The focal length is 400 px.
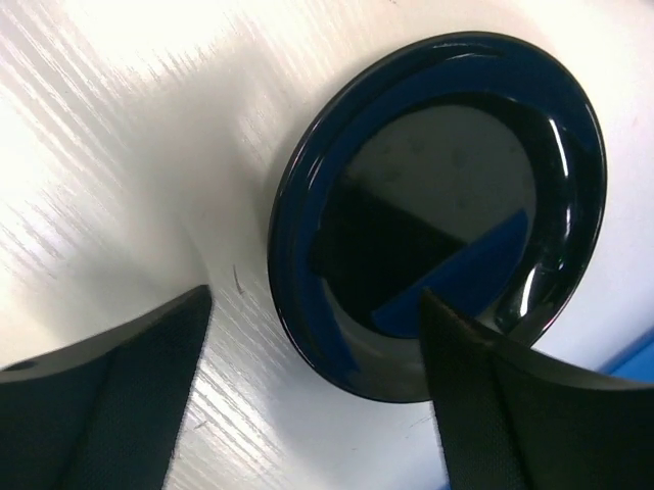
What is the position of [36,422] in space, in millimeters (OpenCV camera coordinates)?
(-44, 27, 61)

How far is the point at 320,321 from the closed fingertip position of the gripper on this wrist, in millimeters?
13

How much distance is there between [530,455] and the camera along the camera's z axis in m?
0.065

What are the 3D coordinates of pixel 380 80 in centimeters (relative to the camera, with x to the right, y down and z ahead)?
(1.7, -5.3, 12.5)

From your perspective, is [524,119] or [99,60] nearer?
[99,60]

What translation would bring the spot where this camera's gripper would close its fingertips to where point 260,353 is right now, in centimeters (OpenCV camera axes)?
(-2.1, 2.6, 1.5)

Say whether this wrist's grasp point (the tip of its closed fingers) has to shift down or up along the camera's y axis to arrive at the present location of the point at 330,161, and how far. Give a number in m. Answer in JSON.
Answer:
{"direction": "up", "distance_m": 0.046}

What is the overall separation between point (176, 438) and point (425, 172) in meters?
0.124

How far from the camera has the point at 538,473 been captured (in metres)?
0.066

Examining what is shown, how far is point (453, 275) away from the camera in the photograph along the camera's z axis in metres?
0.174

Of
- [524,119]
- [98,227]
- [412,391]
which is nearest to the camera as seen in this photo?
[98,227]

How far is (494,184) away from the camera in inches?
6.54

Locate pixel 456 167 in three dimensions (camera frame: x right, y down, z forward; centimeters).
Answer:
(5.1, -3.2, 15.8)

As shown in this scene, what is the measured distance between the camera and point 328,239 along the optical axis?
5.87 inches

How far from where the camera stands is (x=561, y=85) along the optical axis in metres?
0.149

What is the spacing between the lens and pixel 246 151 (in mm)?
137

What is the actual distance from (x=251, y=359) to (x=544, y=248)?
5.46 inches

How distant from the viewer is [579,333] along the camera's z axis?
8.89 inches

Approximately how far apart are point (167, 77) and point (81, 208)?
5.0 centimetres

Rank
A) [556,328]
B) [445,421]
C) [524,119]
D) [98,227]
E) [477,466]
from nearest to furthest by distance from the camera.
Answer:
[477,466], [445,421], [98,227], [524,119], [556,328]

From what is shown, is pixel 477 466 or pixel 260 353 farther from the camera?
pixel 260 353

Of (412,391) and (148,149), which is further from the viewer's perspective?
(412,391)

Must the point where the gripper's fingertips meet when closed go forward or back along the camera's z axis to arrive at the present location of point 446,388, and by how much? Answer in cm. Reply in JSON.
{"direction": "back", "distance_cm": 4.1}

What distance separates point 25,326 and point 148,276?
42mm

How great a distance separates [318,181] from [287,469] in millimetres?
140

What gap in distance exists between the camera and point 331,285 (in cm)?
15.5

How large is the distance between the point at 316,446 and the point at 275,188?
0.414 feet
